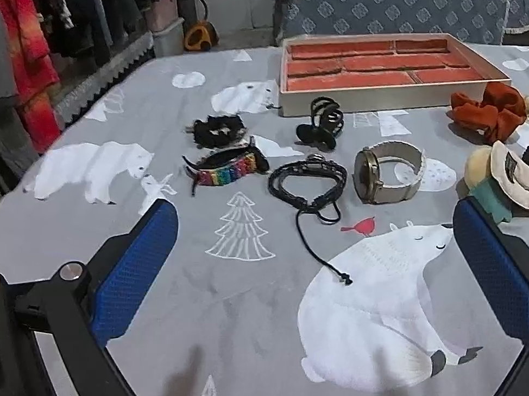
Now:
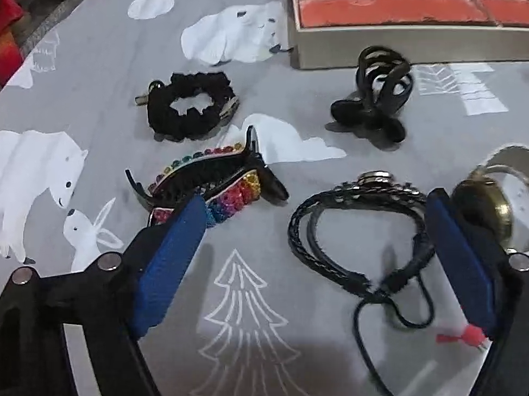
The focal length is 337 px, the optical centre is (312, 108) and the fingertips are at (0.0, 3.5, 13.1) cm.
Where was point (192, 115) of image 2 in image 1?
[221, 134]
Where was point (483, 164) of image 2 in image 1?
[371, 147]
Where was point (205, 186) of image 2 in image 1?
[226, 161]
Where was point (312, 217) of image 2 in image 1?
[281, 177]
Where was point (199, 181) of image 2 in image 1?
[223, 160]
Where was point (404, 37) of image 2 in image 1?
[346, 95]
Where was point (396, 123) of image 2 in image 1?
[329, 135]
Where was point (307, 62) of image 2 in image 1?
[287, 112]
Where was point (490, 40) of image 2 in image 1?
[408, 93]
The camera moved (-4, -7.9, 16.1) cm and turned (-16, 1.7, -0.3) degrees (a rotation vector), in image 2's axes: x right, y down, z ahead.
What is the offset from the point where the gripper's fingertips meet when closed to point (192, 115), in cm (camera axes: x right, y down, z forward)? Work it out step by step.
Match in image 1: (221, 134)
Lens distortion: small
With the camera's turn undone = (221, 134) rotated by (16, -1.7, 0.3) degrees = (208, 38)
Parallax in y = 38 - 115 = -77 px
Pixels from centre = 38 - 108 = -70 px
Depth = (focal length · move down - pixels from centre · move ahead) / parallax = (337 · (-7.9) - (-70) · 16.1) / (-77) = (-2662.3 - (-1127)) / (-77) = -1535.3 / (-77) = 19.9 cm
Right of the camera ≈ -7.4 cm
Down from the camera ≈ 0.4 cm
From the fingertips = (right, down, depth) - fingertips = (-7.4, 0.4, 19.9) - (0.0, 3.5, 13.1) = (-7.4, -3.1, 6.8) cm
Between the fingers? no
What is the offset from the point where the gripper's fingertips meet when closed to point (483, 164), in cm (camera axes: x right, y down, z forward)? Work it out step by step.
Match in image 1: (371, 147)
Lens distortion: too large to triangulate
Depth by eye ≈ 15.2 cm
Right of the camera ≈ 8.6 cm
Down from the camera ≈ 2.8 cm
From the fingertips = (right, down, depth) - fingertips = (8.6, 2.8, 15.2) - (0.0, 3.5, 13.1) = (8.6, -0.7, 2.1) cm
Between the fingers? no
